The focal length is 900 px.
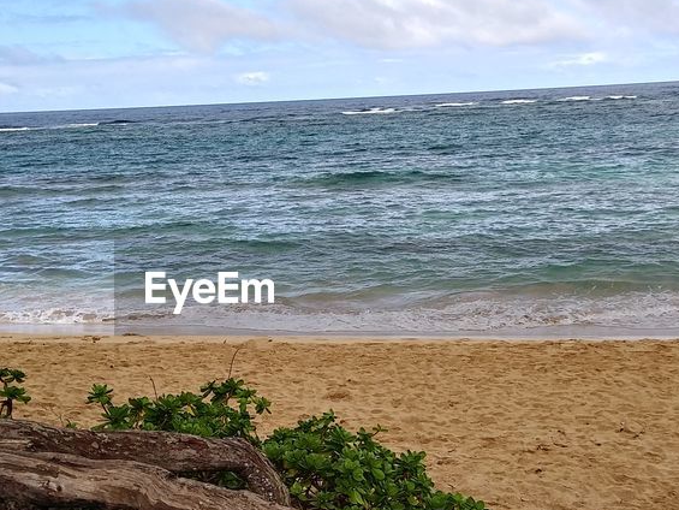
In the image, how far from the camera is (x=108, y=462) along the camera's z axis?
3.68m

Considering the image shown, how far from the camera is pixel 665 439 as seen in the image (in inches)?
314

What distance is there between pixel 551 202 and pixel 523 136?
91.5ft

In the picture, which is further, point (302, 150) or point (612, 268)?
point (302, 150)

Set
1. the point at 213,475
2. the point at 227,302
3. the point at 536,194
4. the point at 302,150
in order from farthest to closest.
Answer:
the point at 302,150
the point at 536,194
the point at 227,302
the point at 213,475

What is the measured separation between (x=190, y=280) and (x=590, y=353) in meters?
8.59

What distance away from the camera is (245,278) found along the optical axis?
17.2 metres

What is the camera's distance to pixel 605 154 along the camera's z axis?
1561 inches

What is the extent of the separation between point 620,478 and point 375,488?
3558 mm

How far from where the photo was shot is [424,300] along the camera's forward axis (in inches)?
595

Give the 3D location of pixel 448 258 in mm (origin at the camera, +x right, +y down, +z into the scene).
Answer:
(2240, 67, 18324)

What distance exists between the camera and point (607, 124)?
59464 mm

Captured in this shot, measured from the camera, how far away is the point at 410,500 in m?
4.39

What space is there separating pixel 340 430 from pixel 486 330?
8.69m

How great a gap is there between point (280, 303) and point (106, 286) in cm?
357

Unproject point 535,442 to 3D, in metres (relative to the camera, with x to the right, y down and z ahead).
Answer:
(1.75, 1.67, 7.93)

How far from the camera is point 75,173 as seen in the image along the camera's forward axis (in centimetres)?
4011

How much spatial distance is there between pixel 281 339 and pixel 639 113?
63.7 m

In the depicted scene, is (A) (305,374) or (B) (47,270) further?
(B) (47,270)

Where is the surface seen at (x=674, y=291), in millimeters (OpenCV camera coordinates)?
(5638, 620, 15015)

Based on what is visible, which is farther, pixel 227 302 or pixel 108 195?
pixel 108 195

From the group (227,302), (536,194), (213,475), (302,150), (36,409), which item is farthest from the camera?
(302,150)

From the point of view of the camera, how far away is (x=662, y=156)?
37403 millimetres
